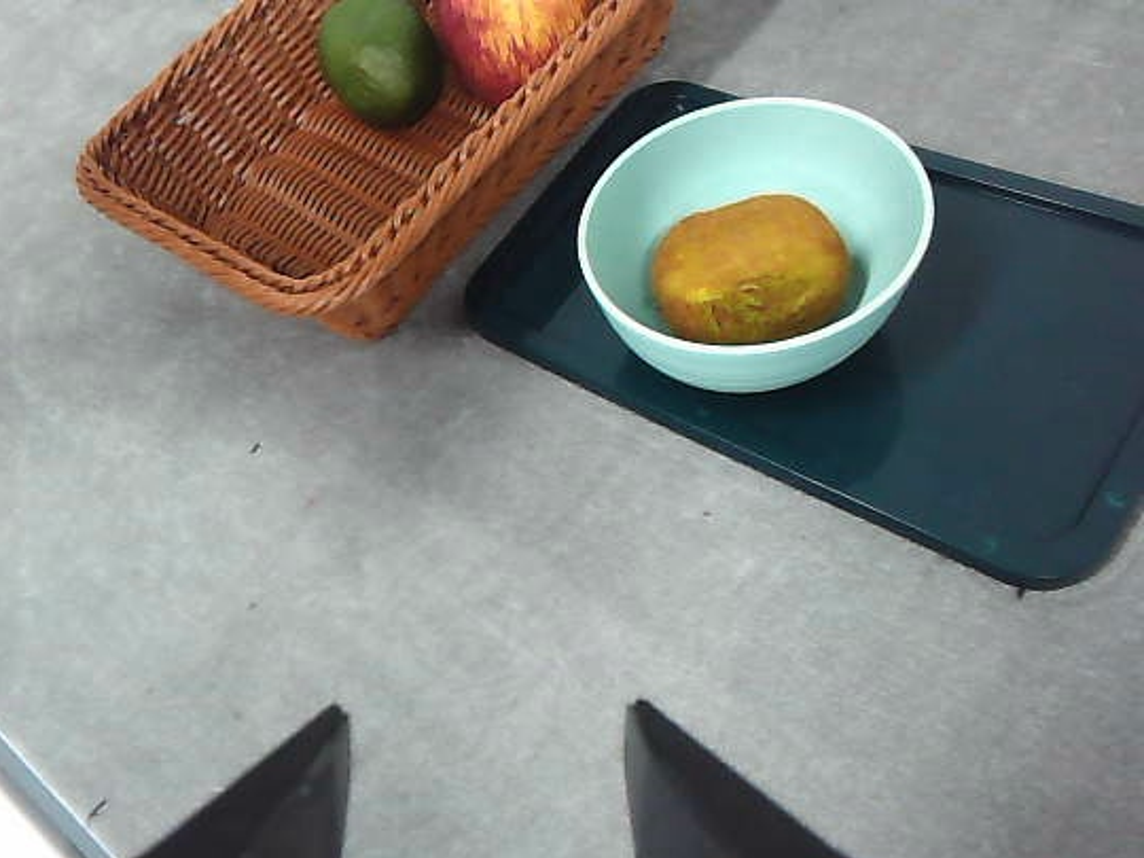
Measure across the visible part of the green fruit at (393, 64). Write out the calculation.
True size ≈ 6.0 cm
Opposite edges: (320, 64), (443, 64)
Apparent size = 443 - 320 = 123 px
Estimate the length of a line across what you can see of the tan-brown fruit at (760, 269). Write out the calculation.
True size ≈ 6.9 cm
Opposite edges: (654, 300), (846, 246)
Apparent size = sqrt((846 - 654)^2 + (300 - 246)^2) = 199 px
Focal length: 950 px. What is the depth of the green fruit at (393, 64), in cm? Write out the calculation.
Distance from the camera = focal length * true size / apparent size = 950 * 6.0 / 123 = 46.3 cm
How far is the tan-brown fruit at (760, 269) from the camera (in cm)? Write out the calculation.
Distance from the camera = focal length * true size / apparent size = 950 * 6.9 / 199 = 32.9 cm
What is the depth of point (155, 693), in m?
0.37
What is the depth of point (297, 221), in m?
0.47
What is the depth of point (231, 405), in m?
0.44
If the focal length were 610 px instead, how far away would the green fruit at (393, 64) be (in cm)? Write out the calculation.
Distance from the camera = focal length * true size / apparent size = 610 * 6.0 / 123 = 29.8 cm
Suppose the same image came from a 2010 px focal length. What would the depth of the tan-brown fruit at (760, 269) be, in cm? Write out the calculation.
Distance from the camera = focal length * true size / apparent size = 2010 * 6.9 / 199 = 69.7 cm
